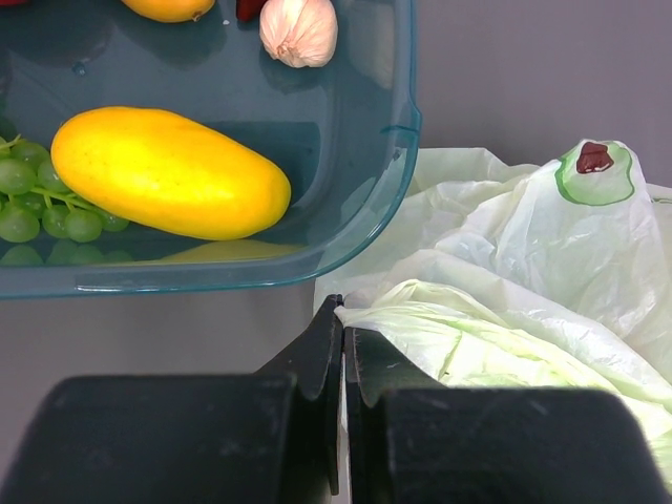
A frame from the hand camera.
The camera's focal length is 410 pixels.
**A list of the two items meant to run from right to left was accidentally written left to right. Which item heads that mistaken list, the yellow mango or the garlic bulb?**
the yellow mango

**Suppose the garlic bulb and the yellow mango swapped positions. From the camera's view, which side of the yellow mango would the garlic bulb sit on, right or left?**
left

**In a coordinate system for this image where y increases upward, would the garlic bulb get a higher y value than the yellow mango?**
yes

